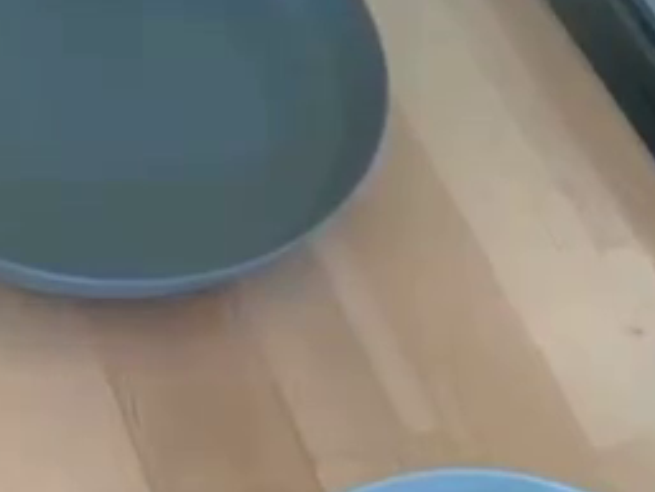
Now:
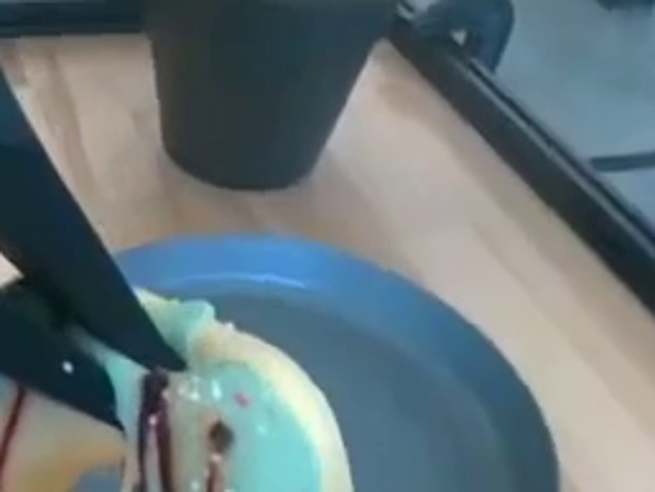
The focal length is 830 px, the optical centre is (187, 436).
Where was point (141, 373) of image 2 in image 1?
out of view
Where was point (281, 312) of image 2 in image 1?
out of view
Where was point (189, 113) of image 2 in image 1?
out of view
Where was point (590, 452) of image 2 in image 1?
[427, 91]
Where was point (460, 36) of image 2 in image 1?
out of view
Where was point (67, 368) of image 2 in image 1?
out of view
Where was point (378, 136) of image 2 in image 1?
out of view
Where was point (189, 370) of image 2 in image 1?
out of view
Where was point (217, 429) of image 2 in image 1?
out of view
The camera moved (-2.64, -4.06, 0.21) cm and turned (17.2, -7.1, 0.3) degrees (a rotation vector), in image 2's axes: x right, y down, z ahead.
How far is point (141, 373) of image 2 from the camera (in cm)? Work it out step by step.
Match in image 1: out of view, so can't triangulate
Estimated depth ≈ 11.7 cm
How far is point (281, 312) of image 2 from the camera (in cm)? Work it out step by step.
Match in image 1: out of view, so can't triangulate
Estimated depth ≈ 34.1 cm
